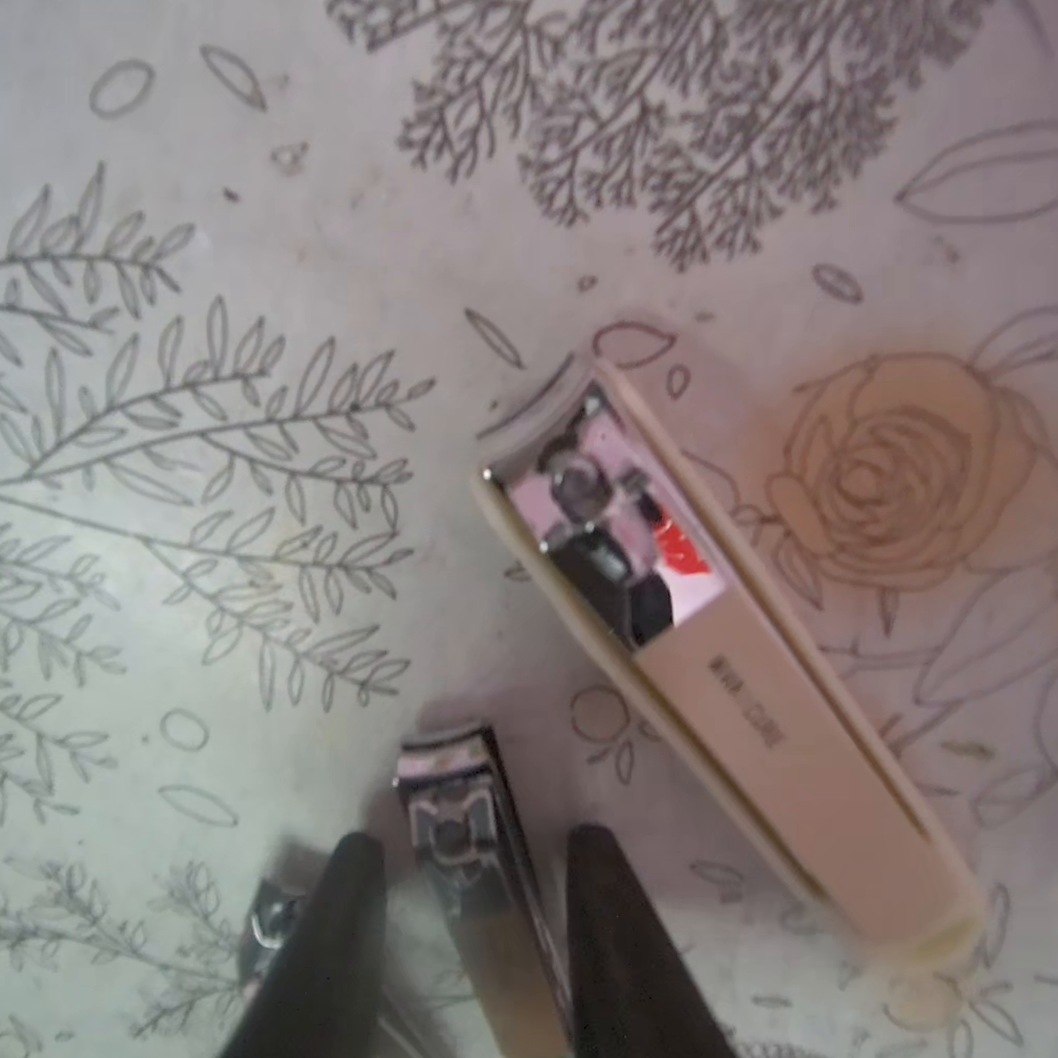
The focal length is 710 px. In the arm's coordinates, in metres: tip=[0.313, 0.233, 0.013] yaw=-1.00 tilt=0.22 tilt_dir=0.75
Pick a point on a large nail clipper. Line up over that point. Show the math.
Large nail clipper: at (738, 667)
Where the gripper would land: (473, 885)
Gap right in the image: about 0.027 m
Gap up in the image: about 0.037 m
Image right, in the arm's axes = (cos(yaw), sin(yaw)) = (cos(-1.00), sin(-1.00)) = (0.540, -0.841)
Image up, in the arm's axes = (-sin(yaw), cos(yaw)) = (0.841, 0.540)
Move = gap right * image right + gap up * image up = 0.027 * (0.540, -0.841) + 0.037 * (0.841, 0.540) = (0.046, -0.003) m
Goal = tip + move = (0.313, 0.233) + (0.046, -0.003) = (0.359, 0.230) m
Length of the move = sqrt(0.046^2 + (-0.003)^2) = 0.046 m
Lined up to begin with (within 0.02 m)? 0.046 >= 0.02, so no
